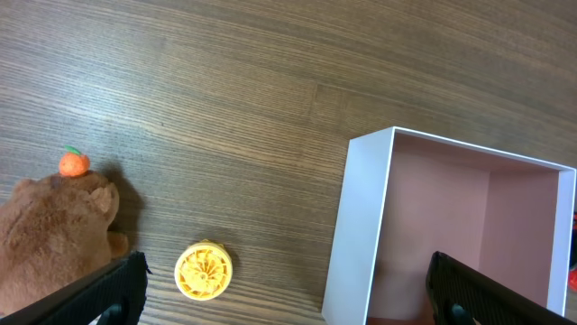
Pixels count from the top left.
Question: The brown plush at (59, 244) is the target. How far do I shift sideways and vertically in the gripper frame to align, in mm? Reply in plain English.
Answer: To center the brown plush at (59, 244) on the tool axis, the gripper moves 159 mm to the left and 67 mm down.

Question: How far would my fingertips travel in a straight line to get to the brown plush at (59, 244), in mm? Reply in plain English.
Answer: The gap from the gripper tips to the brown plush at (59, 244) is around 193 mm.

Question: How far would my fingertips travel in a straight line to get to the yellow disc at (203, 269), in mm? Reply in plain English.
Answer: The gap from the gripper tips to the yellow disc at (203, 269) is around 197 mm.

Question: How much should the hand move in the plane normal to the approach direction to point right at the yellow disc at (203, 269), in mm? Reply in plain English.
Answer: The sideways and vertical offset from the gripper's axis to the yellow disc at (203, 269) is 78 mm to the left and 132 mm down.

